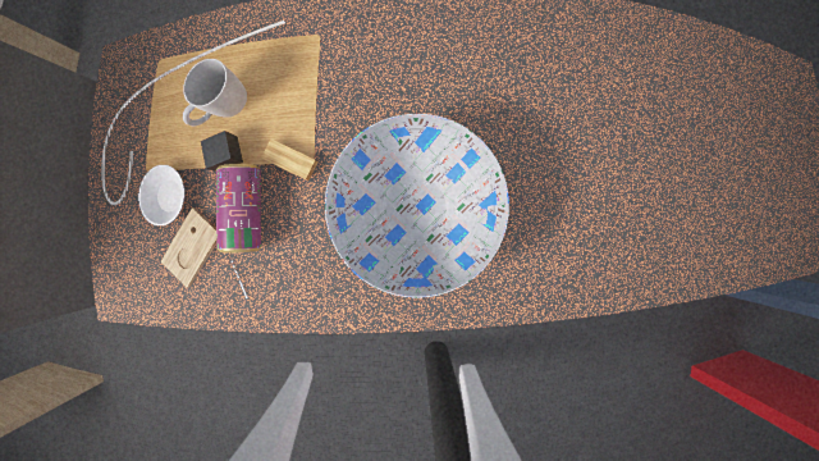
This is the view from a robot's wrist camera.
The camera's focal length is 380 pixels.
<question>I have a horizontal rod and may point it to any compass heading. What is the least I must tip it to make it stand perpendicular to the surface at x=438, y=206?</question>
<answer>90 deg</answer>
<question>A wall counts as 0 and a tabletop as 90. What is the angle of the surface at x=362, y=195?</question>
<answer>51 deg</answer>
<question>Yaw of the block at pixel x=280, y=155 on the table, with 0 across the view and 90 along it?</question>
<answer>26 deg</answer>
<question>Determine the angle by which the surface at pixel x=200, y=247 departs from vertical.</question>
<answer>89 deg</answer>
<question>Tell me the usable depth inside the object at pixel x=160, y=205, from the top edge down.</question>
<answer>25 millimeters</answer>
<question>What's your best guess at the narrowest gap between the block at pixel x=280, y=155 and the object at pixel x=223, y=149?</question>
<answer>39 millimeters</answer>
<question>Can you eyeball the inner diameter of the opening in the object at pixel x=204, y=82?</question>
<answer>69 millimeters</answer>
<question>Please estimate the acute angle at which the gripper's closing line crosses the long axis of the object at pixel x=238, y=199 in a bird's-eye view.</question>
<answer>89 deg</answer>
